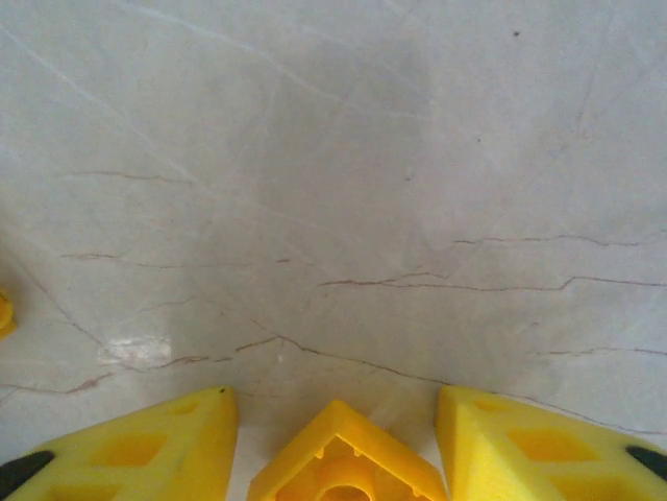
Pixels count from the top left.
### Which of the surface at column 516, row 450 or the surface at column 341, row 483 is the shorter distance from the camera?
the surface at column 516, row 450

### Estimate the camera's range to the surface at column 270, row 284. Measure in m.
0.084 m

### What's the depth to the surface at column 396, row 253? Measure in m.
0.081 m

### Depth estimate for the surface at column 42, row 193, please. Measure in m.
0.079 m

### Are the camera and the surface at column 370, row 358 separated by more than 0.06 m?
yes

